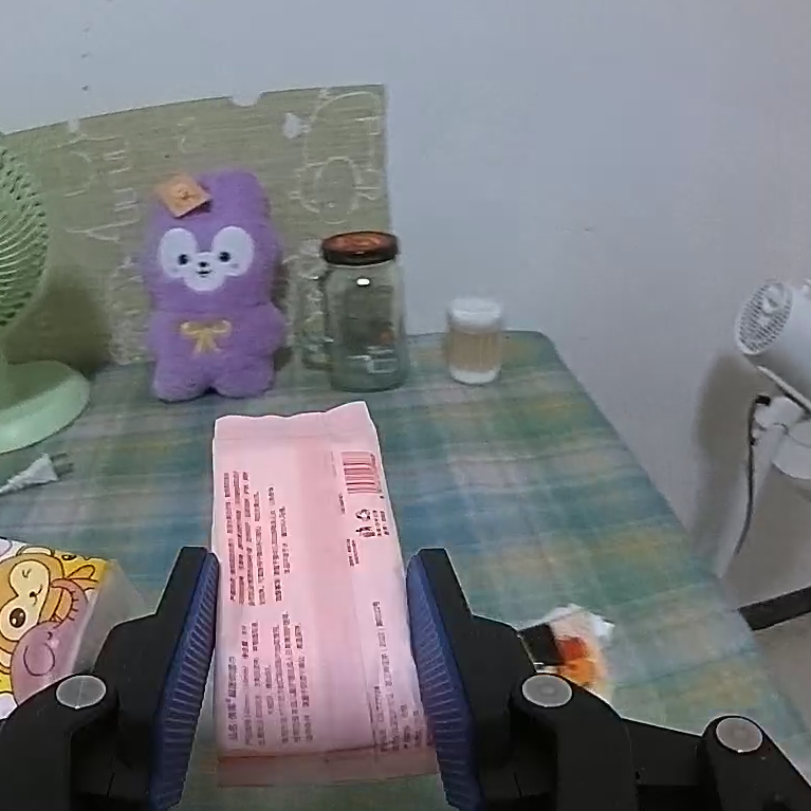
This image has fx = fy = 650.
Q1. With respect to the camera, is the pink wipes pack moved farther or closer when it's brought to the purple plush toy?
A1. Farther.

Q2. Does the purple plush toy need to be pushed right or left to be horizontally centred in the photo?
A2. Right.

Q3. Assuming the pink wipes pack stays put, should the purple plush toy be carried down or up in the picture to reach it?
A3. Down.

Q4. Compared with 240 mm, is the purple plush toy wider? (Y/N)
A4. N.

